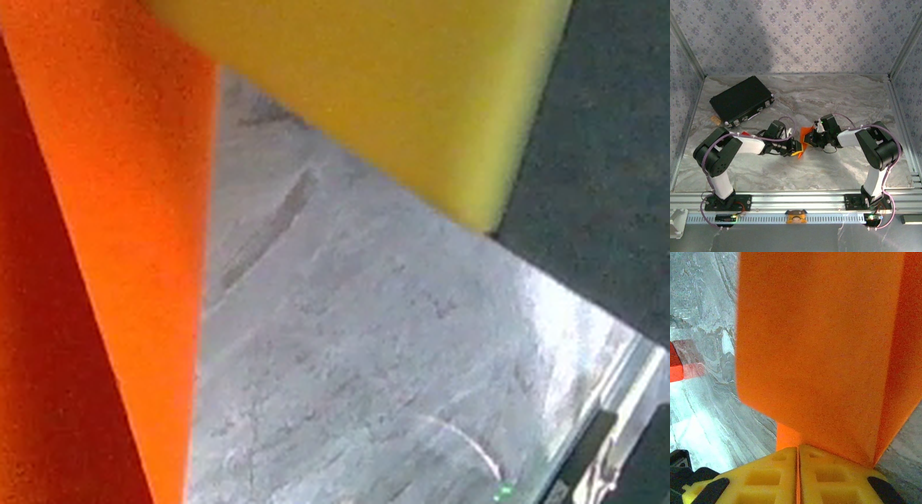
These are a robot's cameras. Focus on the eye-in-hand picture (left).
Checking the point at (575, 358) against the point at (265, 70), the one with less depth is the point at (265, 70).
Measured from the camera, the paper at (77, 14) is 8cm away.
The depth of the point at (195, 493) is 13cm.
From where the picture was taken, the point at (262, 261) is about 13cm away.
The point at (26, 121) appears at a camera distance of 8cm.
The distance from the paper at (77, 14) to the point at (575, 358) is 33cm.
The point at (277, 342) is at a depth of 14cm.
